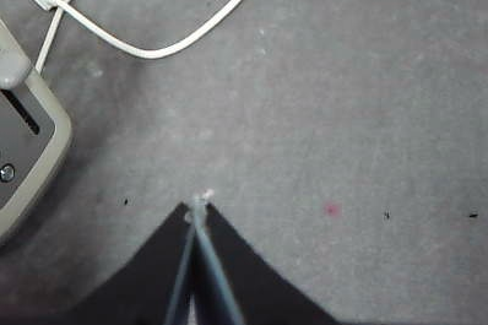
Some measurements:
Prompt: Align with the button at (7, 172): left or right?
Response: left

